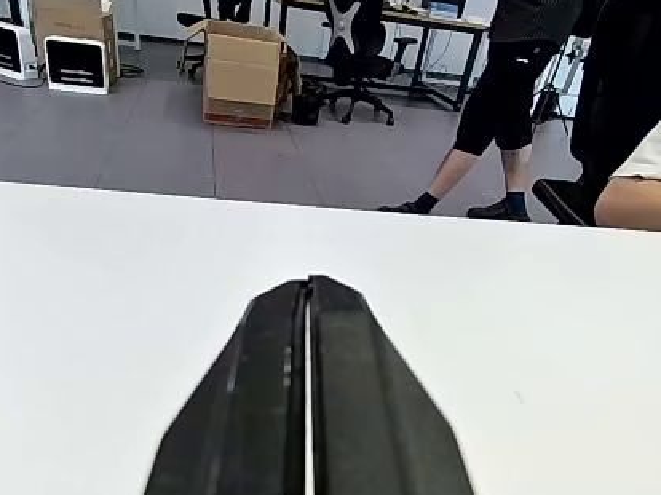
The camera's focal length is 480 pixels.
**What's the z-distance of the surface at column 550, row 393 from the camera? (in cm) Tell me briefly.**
Estimated at 27.7 cm.

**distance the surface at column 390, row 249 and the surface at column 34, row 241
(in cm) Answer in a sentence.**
It comes to 24.8 cm.

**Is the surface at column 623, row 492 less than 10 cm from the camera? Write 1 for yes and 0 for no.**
0

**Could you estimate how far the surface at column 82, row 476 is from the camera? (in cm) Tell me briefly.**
Approximately 19.4 cm.

